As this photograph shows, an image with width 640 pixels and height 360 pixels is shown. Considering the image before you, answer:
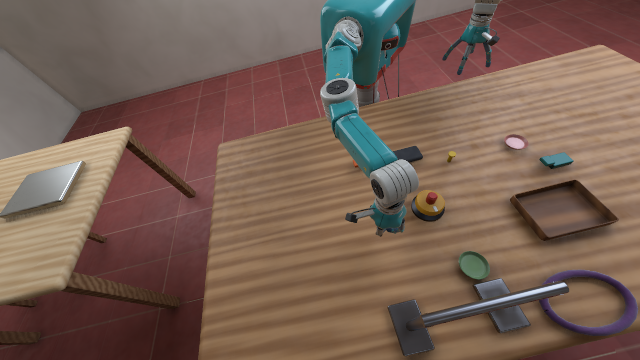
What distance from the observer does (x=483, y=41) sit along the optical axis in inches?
30.06

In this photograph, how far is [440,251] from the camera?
2.024ft

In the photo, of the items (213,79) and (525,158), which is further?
(213,79)

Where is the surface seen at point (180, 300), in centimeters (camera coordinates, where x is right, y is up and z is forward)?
(-85.5, -73.9, 142.6)

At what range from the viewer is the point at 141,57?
103.17 inches

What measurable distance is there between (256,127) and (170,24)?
148.2cm

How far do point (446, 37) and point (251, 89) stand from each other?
7.448 ft

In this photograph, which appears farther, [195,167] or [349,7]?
[195,167]

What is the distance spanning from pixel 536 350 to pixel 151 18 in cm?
349.3

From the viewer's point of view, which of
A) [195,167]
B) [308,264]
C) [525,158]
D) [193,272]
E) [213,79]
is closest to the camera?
[308,264]

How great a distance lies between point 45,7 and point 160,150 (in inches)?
64.50

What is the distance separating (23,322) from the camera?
1506mm

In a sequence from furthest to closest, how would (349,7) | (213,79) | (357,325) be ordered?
(213,79) > (349,7) > (357,325)

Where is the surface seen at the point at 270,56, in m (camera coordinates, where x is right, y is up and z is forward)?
(-0.613, 1.529, 2.880)

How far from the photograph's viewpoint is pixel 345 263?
0.638 m

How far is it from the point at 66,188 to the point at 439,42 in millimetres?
3305

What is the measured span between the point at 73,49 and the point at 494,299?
386.6 centimetres

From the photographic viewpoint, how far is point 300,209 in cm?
75.7

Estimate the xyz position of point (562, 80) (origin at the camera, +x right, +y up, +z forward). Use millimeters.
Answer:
(934, 383, 896)

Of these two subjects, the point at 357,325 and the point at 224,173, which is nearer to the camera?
the point at 357,325

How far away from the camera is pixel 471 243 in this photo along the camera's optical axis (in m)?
0.616

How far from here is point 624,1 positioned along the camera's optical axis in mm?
2459

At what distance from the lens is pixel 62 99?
2778mm
